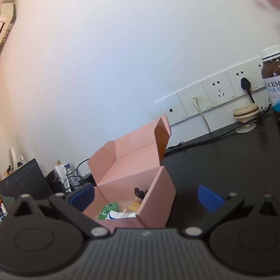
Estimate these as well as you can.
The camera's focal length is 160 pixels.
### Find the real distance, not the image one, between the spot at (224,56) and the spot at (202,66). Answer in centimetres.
7.9 cm.

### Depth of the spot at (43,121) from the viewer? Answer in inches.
31.7 in.

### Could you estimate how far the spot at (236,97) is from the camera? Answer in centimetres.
40.1 cm.

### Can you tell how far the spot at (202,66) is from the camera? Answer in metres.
0.419 m.

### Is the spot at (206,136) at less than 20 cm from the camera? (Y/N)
N.

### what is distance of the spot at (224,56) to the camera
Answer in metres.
0.379 m.

